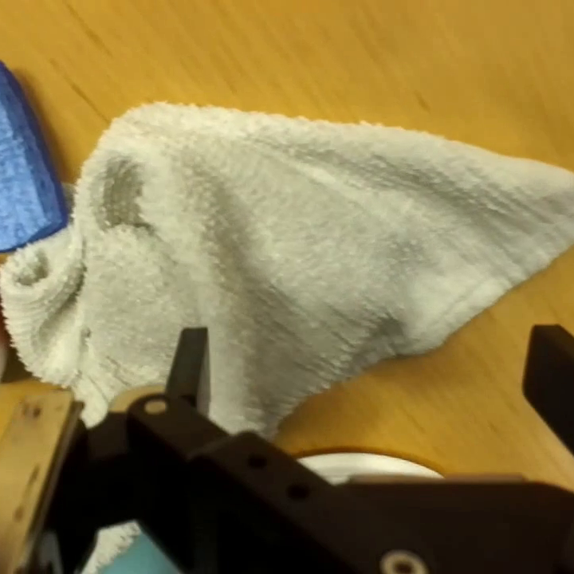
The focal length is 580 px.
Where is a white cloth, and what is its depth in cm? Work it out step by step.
Pixel: (325, 237)
Edges: (14, 254), (501, 294)
Apparent size = √((501 − 14)² + (294 − 254)²) = 489 px
Actual size ≈ 20.7 cm
Distance = focal length × actual size ÷ apparent size = 580 × 20.7 ÷ 489 = 24.6 cm
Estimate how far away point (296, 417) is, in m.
0.315
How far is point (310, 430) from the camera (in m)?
0.319
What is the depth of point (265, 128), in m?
0.221
